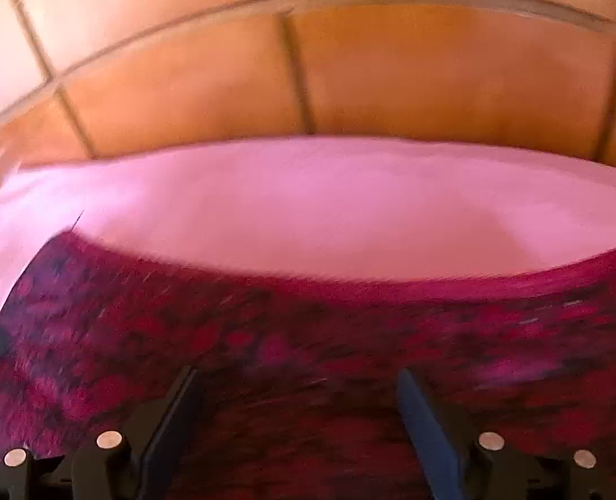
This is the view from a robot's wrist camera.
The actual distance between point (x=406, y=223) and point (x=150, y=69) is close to 367 mm.
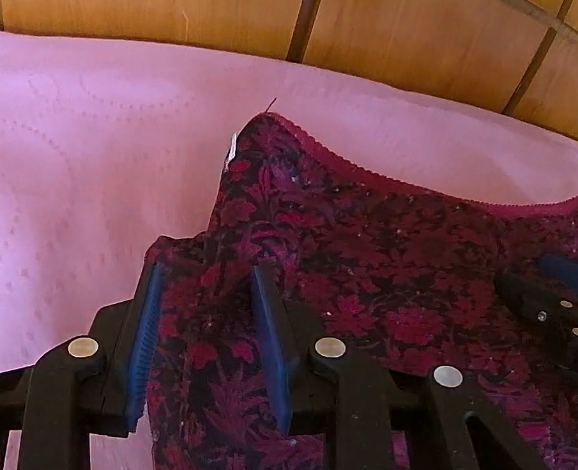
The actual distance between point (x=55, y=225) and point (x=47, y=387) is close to 156 mm.
